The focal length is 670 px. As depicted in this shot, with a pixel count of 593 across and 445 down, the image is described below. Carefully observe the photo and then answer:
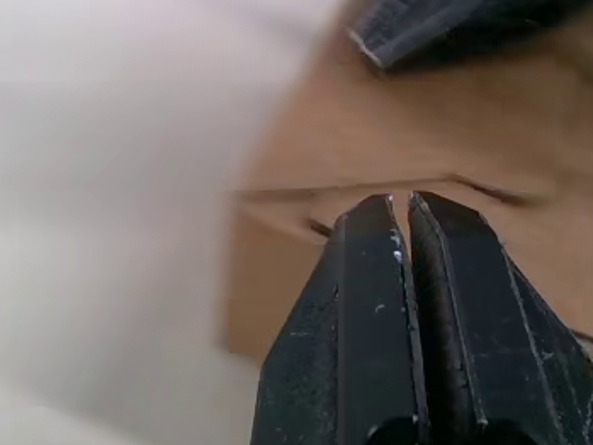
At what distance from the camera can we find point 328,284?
74 millimetres

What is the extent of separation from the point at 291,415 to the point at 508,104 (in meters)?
0.086

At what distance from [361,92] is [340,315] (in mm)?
63

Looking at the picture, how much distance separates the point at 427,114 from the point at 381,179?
0.72 inches

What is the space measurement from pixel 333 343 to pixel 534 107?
0.081 metres

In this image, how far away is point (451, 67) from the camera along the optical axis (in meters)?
0.128

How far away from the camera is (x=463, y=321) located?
0.065 m

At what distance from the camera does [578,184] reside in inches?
4.65

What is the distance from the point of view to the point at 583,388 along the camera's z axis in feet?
0.202

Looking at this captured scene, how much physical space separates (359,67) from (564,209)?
0.149 ft

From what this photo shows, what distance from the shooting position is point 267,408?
6.3 centimetres

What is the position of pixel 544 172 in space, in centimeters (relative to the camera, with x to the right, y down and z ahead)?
(4.5, -0.9, 11.8)

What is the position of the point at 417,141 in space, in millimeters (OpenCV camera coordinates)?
(21, -14, 117)

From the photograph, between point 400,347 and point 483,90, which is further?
point 483,90

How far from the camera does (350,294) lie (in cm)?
7.0

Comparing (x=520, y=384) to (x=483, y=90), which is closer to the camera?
(x=520, y=384)

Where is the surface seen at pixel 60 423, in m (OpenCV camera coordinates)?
(-0.053, 0.045, 0.158)

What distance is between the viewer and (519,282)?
0.069 meters

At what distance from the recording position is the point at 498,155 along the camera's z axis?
11.9 cm
